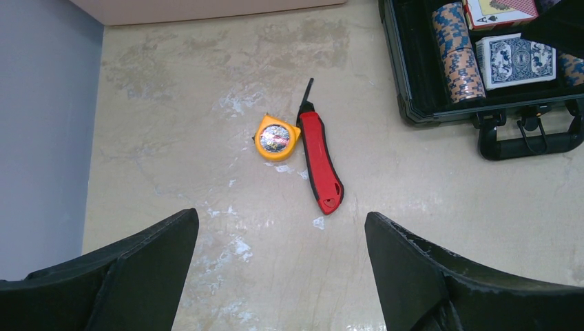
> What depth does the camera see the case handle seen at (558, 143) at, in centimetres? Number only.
37.8
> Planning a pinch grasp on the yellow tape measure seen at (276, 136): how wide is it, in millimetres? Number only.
55
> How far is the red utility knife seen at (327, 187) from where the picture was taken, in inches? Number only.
15.3
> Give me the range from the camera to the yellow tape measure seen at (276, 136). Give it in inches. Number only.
16.0
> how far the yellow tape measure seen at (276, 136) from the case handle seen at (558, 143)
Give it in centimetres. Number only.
36.6
